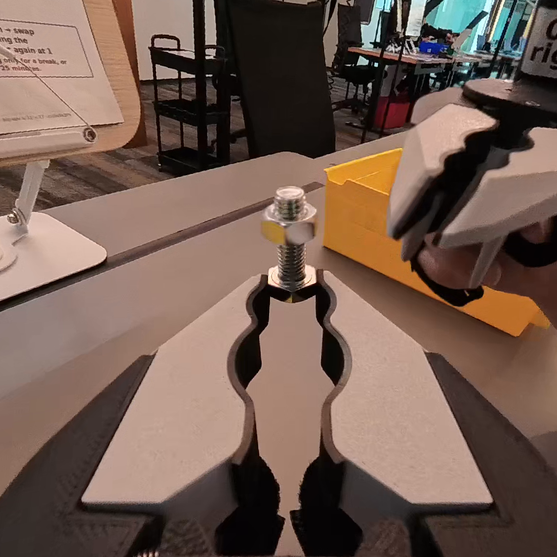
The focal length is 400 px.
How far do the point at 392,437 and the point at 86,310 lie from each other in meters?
0.375

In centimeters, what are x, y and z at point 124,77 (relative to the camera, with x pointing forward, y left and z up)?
(42.2, 15.0, 19.5)

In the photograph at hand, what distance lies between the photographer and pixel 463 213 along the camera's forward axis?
0.118 metres

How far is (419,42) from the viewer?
4947 mm

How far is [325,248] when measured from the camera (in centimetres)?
55.1

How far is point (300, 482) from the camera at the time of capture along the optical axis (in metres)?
0.257

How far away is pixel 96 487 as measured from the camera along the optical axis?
0.065 meters

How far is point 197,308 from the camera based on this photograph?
1.337ft

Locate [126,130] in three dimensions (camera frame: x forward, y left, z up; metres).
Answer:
(0.425, 0.151, 0.146)

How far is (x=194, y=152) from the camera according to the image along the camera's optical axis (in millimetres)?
2829

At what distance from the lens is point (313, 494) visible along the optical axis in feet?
0.816

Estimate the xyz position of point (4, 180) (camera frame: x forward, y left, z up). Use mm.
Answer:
(2381, 1533, 532)

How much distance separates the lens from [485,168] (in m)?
0.128
